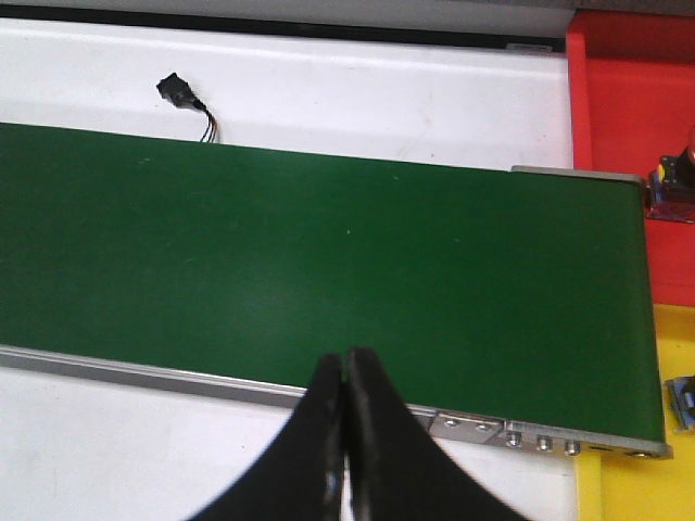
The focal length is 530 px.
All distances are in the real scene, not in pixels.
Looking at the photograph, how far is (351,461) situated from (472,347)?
0.201 m

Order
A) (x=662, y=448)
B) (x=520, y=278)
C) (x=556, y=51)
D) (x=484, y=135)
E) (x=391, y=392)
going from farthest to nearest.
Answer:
(x=556, y=51), (x=484, y=135), (x=520, y=278), (x=662, y=448), (x=391, y=392)

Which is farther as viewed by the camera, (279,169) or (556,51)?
(556,51)

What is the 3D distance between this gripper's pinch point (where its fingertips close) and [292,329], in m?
0.179

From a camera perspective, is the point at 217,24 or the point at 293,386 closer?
the point at 293,386

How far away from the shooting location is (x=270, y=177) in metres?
0.335

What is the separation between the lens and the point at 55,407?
0.349 meters

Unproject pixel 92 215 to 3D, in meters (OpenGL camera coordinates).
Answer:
(-0.154, 0.020, -0.330)

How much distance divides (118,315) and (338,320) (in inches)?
4.84

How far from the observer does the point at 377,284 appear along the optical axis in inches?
11.87

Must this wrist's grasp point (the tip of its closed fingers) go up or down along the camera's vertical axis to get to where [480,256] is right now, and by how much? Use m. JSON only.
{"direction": "up", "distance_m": 0.027}

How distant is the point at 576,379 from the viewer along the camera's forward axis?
10.80 inches

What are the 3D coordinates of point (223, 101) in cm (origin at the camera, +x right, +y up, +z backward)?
(-10.2, 12.4, -45.5)

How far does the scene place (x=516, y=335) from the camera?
28.6 cm

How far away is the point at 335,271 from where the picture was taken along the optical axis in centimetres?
30.6

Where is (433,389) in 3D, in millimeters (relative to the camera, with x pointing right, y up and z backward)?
(46, -72, -275)

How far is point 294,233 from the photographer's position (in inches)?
12.51

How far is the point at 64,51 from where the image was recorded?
49.1 centimetres

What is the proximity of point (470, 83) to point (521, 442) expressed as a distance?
0.296 metres

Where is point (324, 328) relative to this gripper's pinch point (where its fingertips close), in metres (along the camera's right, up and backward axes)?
(-0.014, -0.012, -0.175)

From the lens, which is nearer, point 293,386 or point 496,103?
point 293,386

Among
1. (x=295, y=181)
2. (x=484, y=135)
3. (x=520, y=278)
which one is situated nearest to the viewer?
(x=520, y=278)

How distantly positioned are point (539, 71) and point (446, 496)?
1.490 feet

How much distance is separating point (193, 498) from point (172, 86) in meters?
0.315

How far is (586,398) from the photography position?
270 mm

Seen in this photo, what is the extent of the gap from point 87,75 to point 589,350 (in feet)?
1.488

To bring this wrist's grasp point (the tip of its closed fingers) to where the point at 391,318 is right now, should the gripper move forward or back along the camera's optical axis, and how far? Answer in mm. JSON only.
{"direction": "forward", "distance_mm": 176}
